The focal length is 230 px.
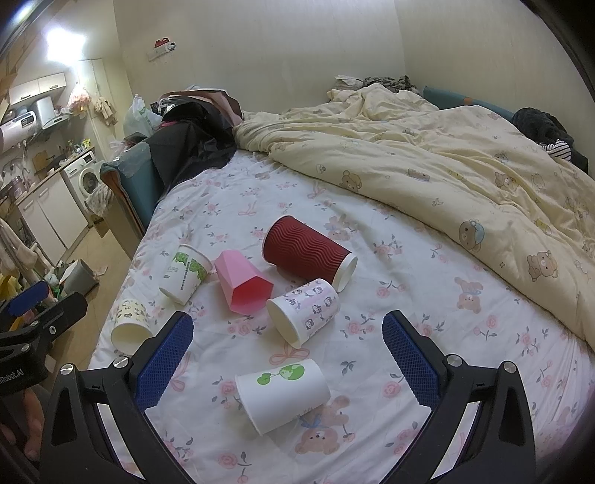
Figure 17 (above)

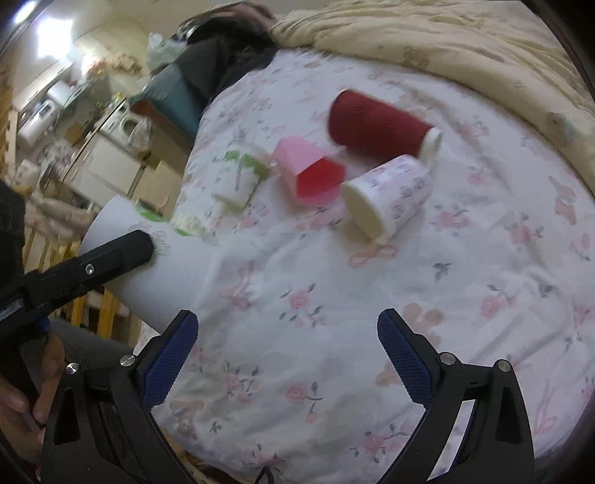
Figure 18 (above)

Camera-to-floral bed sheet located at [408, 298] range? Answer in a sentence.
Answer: Looking through the camera, the floral bed sheet located at [408, 298] is about 0.182 m away.
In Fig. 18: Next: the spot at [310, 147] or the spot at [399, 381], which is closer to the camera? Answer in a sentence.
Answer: When the spot at [310, 147] and the spot at [399, 381] are compared by distance to the camera, the closer is the spot at [399, 381].
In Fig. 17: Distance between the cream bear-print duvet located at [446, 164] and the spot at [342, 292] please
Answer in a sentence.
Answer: The cream bear-print duvet located at [446, 164] and the spot at [342, 292] sit about 0.421 m from each other.
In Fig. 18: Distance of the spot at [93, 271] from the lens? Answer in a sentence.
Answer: From where the picture was taken, the spot at [93, 271] is about 0.080 m away.
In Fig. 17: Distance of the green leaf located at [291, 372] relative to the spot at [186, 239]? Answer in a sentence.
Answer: Between the spot at [186, 239] and the green leaf located at [291, 372], the distance is 0.388 m.
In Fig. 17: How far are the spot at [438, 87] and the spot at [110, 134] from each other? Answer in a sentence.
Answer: The segment joining the spot at [438, 87] and the spot at [110, 134] has a length of 3.476 m.
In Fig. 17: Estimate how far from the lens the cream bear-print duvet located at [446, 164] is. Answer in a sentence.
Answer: The cream bear-print duvet located at [446, 164] sits 0.432 m from the camera.
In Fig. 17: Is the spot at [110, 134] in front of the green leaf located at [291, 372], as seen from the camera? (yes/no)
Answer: no
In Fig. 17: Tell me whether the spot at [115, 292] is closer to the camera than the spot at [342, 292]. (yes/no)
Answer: no
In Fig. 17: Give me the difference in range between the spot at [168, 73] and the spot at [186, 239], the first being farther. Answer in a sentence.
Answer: The depth gap between the spot at [186, 239] and the farther spot at [168, 73] is 0.610 m.
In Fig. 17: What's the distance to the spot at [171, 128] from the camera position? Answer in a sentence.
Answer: Along the camera's viewing axis, the spot at [171, 128] is 0.729 m out.
